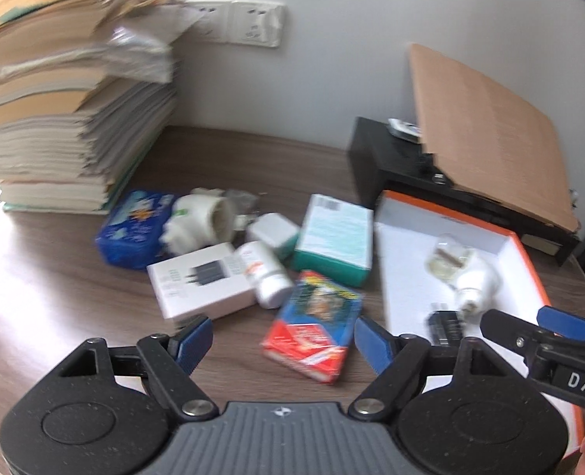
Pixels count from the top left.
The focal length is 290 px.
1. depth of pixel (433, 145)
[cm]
Close to 33.6 centimetres.
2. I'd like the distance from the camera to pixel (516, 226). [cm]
The camera is 39.3 centimetres from pixel (516, 226).
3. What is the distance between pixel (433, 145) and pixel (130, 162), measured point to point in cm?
That's roughly 40.1 centimetres.
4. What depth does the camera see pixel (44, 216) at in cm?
Pixel (44, 216) sits about 27.2 centimetres away.
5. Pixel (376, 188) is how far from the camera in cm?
I'd estimate 33.9 centimetres.
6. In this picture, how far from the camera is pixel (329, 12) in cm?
Approximately 36.5 centimetres.
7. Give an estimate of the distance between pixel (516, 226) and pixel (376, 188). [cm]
I get 29.4 centimetres.
